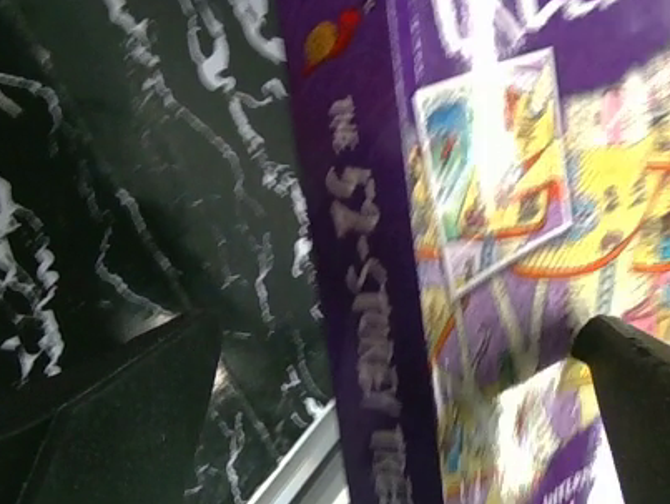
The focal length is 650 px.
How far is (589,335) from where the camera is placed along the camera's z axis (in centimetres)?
14.1

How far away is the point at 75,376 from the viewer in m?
0.107

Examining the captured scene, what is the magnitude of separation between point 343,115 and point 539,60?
4.2 cm

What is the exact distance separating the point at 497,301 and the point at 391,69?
0.050 metres

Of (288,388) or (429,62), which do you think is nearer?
(429,62)

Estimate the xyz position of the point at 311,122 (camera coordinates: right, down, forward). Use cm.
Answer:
(-0.4, -2.1, 10.7)

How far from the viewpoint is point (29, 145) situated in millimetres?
253

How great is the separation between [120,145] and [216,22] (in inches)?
3.34

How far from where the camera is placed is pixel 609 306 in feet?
0.473

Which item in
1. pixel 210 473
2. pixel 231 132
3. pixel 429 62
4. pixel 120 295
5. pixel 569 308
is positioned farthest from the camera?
pixel 231 132

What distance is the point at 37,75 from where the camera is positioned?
258 millimetres

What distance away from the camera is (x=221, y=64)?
0.322 m

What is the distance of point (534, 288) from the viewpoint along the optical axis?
0.425 feet

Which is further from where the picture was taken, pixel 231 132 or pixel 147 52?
pixel 231 132

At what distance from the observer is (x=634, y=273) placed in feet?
0.480

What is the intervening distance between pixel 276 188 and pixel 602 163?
0.225 meters

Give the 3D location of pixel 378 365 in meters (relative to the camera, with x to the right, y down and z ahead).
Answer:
(0.008, 0.020, 0.114)

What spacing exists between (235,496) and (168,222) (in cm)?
13.0

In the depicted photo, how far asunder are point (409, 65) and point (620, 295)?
8.1 centimetres

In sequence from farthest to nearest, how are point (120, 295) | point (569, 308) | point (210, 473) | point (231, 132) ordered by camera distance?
1. point (231, 132)
2. point (210, 473)
3. point (120, 295)
4. point (569, 308)

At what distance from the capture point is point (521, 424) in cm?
13.2

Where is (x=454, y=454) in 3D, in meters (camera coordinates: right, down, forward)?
(0.022, 0.037, 0.117)
